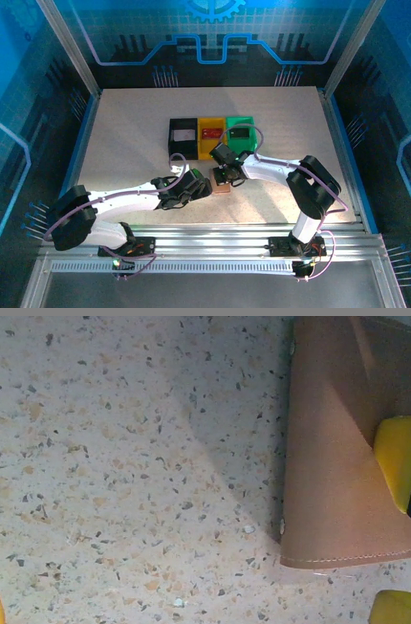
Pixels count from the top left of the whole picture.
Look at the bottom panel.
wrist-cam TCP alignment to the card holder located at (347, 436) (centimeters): 6.6 to the right; 1.7 up
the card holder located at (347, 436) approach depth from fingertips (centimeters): 7.6
